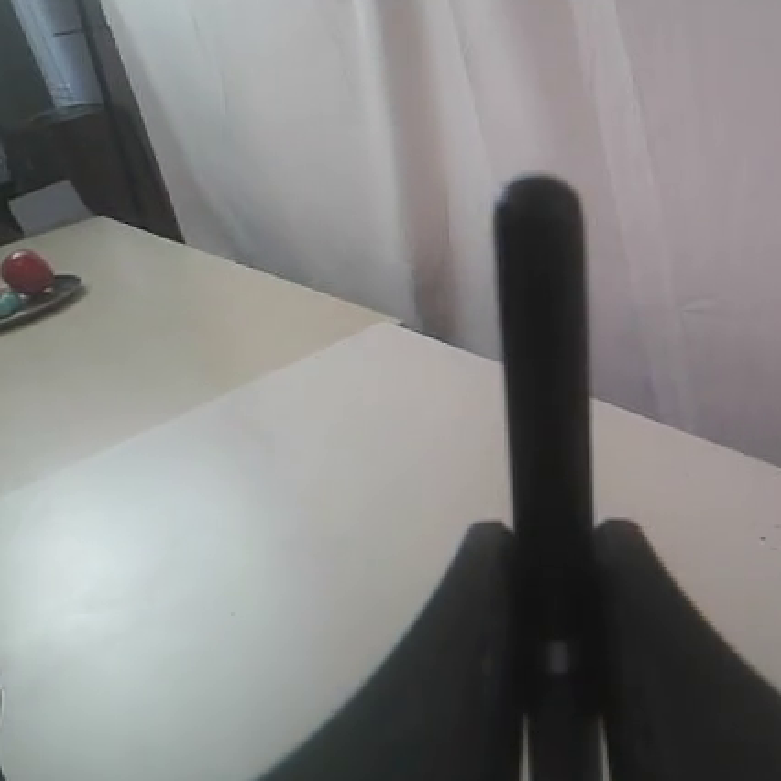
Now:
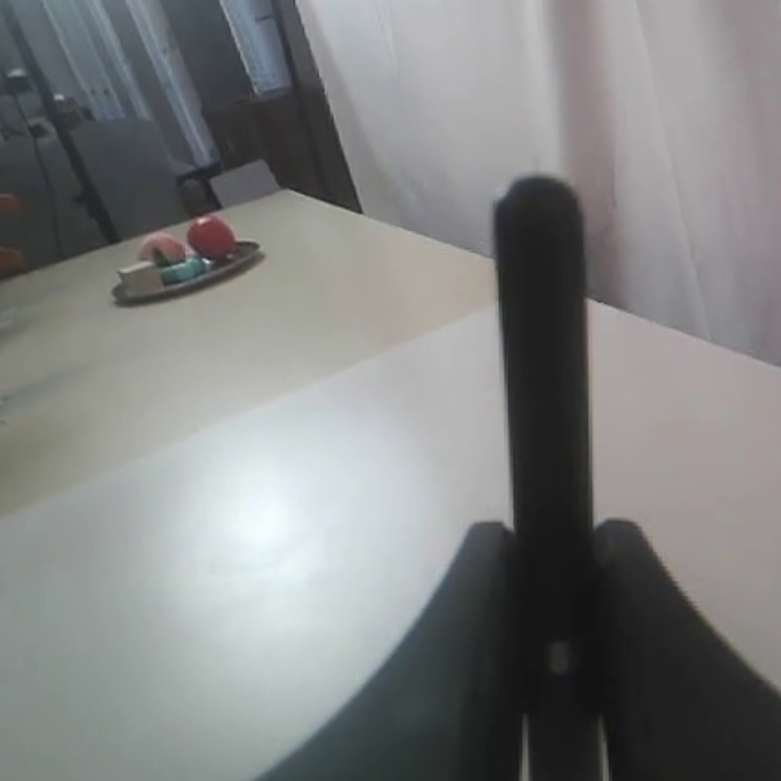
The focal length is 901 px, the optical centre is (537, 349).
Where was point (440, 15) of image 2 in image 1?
[271, 61]
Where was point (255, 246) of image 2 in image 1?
[76, 280]
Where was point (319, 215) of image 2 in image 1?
[140, 243]
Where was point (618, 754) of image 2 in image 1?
on the gripper
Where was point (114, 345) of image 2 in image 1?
out of view
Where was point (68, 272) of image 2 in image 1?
out of view
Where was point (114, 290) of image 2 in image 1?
out of view
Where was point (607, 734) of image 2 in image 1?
on the gripper
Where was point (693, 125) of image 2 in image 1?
hidden
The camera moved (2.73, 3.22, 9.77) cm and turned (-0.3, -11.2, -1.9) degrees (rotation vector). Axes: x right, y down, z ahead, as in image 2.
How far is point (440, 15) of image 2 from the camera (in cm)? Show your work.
Same point in image 1: (271, 61)
Lens distortion: small
With the camera's turn undone = (271, 61) rotated by (0.3, 11.2, 1.9) degrees = (463, 61)
Parallax in y = 61 − 15 = 46 px
Pixels from centre = 61 − 349 = -288 px
Depth = (focal length × move down − pixels from centre × move ahead) / parallax = (901 × 3.22 − (-288) × 9.77) / 46 = (2901.22 − (-2813.76)) / 46 = 5714.98 / 46 = 124.2 cm
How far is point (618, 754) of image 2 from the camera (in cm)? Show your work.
Same point in image 1: it moves with the camera, so can't triangulate
Depth by eye ≈ 9.5 cm
